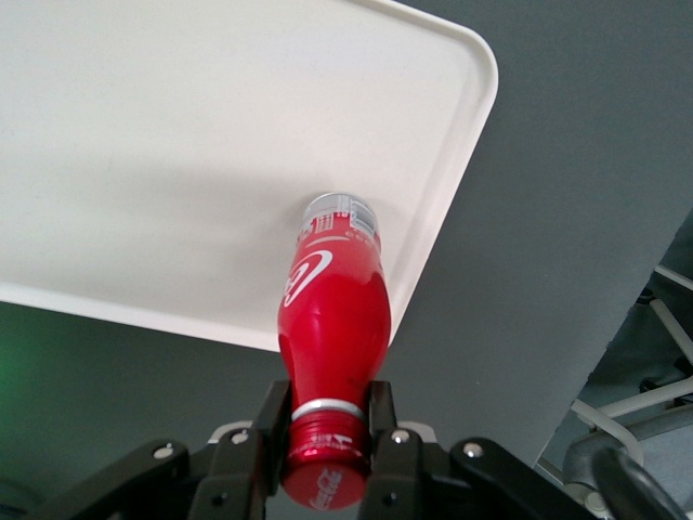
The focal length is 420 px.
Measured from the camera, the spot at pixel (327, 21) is 0.243 metres away.
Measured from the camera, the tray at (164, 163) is 0.275 metres away.
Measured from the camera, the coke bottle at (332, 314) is 0.152 metres away.
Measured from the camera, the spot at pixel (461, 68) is 0.261 metres away.
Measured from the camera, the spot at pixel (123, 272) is 0.311 metres away.
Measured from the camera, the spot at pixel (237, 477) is 0.093 metres away.
